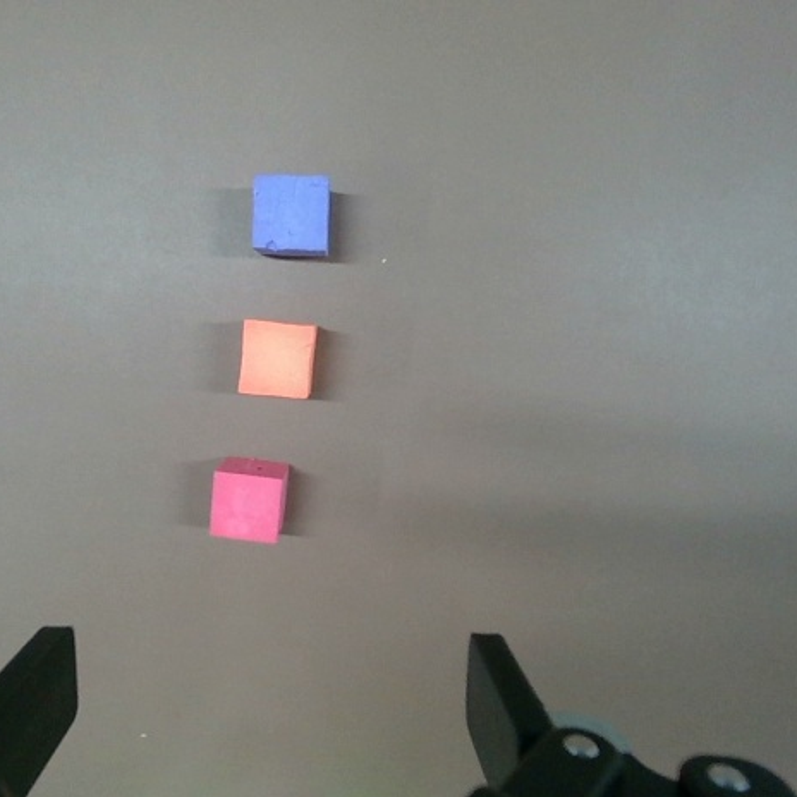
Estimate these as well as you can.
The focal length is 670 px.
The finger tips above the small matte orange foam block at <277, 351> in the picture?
No

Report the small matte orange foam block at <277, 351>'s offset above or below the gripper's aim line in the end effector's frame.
84 mm up

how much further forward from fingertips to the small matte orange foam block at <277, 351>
Approximately 400 mm

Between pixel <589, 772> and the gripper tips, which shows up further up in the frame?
The gripper tips

